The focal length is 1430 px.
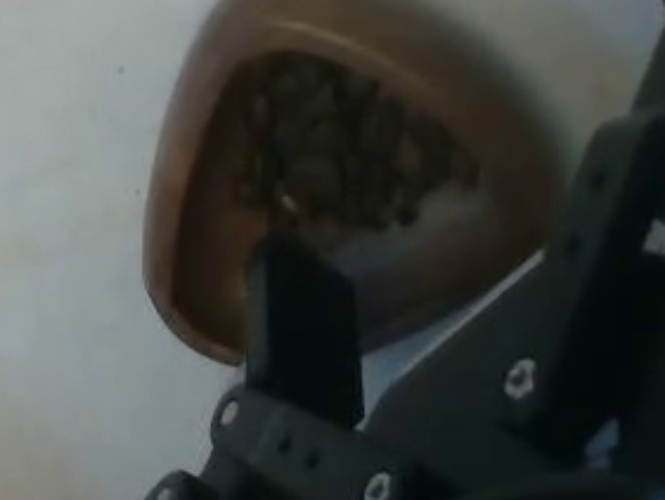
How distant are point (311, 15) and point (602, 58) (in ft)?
0.19

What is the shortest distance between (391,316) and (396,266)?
0.01m

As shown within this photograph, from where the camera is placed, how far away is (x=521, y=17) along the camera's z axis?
26.7cm

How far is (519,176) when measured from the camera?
0.27m

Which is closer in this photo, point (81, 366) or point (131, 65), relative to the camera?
point (131, 65)

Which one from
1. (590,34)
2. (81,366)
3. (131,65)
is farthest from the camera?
(81,366)

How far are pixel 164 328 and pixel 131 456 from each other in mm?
45

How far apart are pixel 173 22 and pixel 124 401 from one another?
10.7 cm

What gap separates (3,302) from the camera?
33.8 centimetres

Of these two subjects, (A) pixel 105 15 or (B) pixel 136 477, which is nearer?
(A) pixel 105 15

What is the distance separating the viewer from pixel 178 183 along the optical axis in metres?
0.27

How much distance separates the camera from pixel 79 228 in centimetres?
32.0

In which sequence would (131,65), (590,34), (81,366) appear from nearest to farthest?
1. (590,34)
2. (131,65)
3. (81,366)

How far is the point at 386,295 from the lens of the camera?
0.30m

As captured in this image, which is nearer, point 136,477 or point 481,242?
point 481,242

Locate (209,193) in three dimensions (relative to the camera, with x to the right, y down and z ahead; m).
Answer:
(-0.025, -0.011, 0.287)

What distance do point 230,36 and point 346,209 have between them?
5.3 cm

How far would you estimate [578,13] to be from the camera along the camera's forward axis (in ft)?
0.87

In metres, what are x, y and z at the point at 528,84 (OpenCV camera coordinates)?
(0.037, -0.031, 0.274)

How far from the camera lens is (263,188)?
0.969 feet

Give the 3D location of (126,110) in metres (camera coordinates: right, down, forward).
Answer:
(-0.043, -0.029, 0.298)

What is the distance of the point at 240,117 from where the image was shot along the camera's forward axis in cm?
28.1
